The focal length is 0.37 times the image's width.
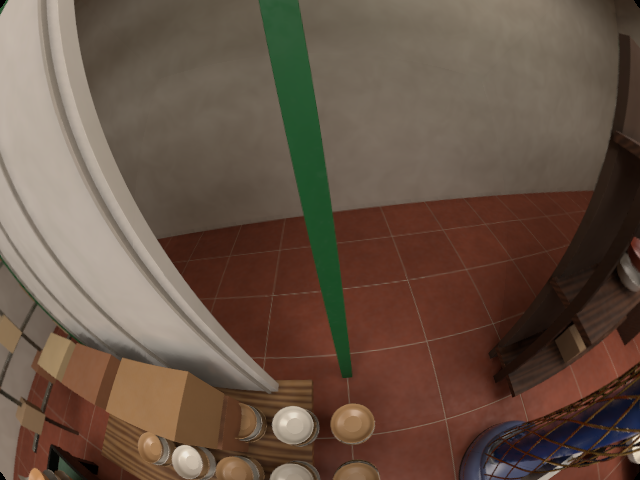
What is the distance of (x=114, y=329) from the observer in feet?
2.57

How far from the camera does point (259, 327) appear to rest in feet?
5.95

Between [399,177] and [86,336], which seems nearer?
[86,336]

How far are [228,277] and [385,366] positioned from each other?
171.2 centimetres

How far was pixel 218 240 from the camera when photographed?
2.83m

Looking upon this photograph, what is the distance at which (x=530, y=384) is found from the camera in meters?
0.87

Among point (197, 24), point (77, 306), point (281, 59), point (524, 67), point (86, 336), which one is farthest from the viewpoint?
point (524, 67)

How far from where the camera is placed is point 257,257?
8.135ft

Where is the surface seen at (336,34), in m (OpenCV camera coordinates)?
(0.153, -1.906, 1.626)

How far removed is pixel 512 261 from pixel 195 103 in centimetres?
365.6

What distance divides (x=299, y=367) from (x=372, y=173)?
2.12 m

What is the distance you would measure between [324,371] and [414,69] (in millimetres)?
2780

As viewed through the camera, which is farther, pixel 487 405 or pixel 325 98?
pixel 325 98

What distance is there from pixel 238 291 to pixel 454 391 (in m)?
1.99

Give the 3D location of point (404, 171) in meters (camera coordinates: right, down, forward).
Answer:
(0.983, -0.797, 2.573)

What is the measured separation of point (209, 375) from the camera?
1.04 meters

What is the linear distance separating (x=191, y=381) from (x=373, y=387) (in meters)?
1.13

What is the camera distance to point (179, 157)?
2363 millimetres

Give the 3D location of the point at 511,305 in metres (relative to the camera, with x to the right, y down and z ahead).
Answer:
(1.632, 0.558, 1.515)

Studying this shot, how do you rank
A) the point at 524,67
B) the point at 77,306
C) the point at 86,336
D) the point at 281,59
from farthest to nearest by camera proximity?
1. the point at 524,67
2. the point at 86,336
3. the point at 77,306
4. the point at 281,59

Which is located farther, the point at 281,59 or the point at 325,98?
the point at 325,98

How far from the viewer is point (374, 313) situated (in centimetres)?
176.9

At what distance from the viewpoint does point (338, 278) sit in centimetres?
73.0
